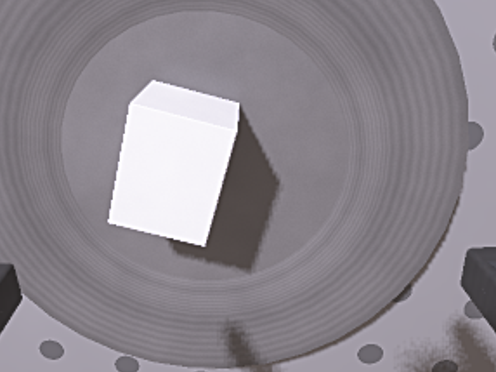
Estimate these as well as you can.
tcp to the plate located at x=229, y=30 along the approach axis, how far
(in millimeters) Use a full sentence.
Looking down the gripper's axis, the fingertips are behind the plate located at x=229, y=30 by 113 mm.

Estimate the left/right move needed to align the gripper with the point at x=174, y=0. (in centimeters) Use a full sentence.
The left-right offset of the point at x=174, y=0 with respect to the end effector is 2.6 cm left.

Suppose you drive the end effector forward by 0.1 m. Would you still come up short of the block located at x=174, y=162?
no

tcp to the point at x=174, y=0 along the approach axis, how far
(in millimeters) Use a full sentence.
Along the gripper's pointing direction, the point at x=174, y=0 lies ahead of the fingertips by 113 mm.

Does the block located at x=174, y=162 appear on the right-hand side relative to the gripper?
no

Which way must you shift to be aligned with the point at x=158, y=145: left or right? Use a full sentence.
To reach the point at x=158, y=145, the hand has to go left.

